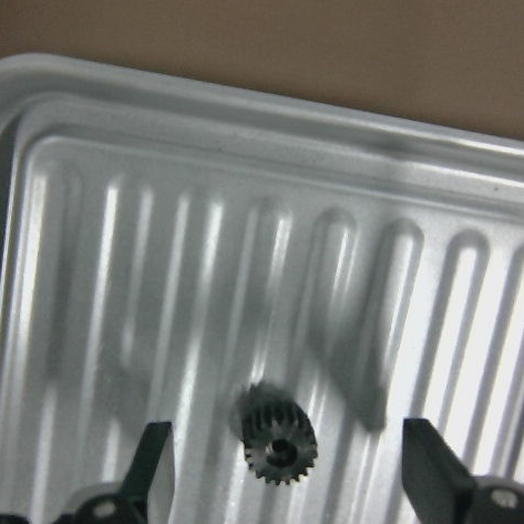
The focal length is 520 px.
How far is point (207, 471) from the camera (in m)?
0.161
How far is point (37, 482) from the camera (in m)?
0.159
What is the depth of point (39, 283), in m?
0.151
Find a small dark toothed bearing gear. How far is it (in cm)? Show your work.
Position in the image: (279, 434)
Edge pixels: (274, 400), (285, 482)
Size in the image = sqrt((285 - 274)^2 + (482 - 400)^2) = 83 px
Real size ≈ 2.3 cm
Depth = focal length * real size / size in the image = 520 * 2.3 / 83 = 14.4 cm
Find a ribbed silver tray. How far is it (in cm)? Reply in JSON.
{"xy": [151, 244], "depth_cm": 15.0}
